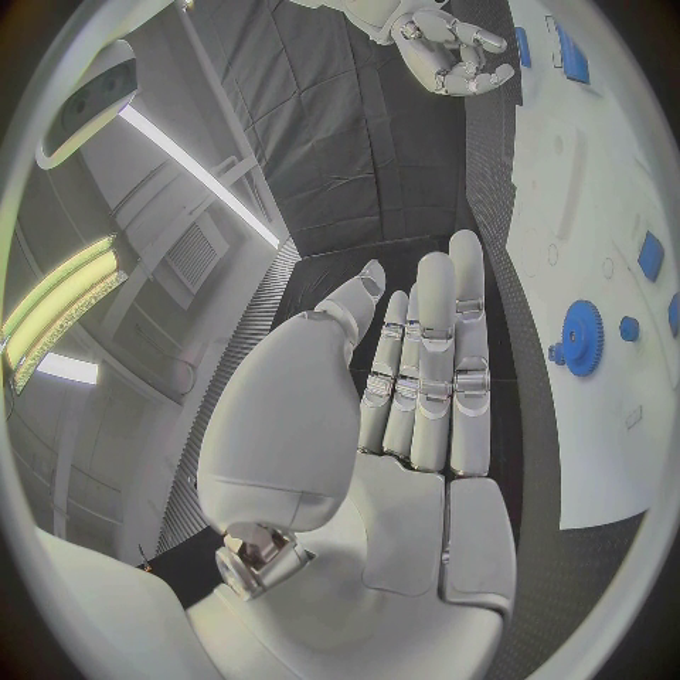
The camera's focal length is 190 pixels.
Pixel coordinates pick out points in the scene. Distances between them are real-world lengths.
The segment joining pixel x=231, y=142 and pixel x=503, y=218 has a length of 3.34 m.
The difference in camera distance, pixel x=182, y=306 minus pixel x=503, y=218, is 1.18 m.
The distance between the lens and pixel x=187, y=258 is 1.47 m.
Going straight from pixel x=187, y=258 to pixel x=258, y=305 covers 0.92 m.
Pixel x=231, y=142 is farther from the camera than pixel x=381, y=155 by 1.05 m.
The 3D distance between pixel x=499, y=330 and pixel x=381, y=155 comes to 0.99 m.
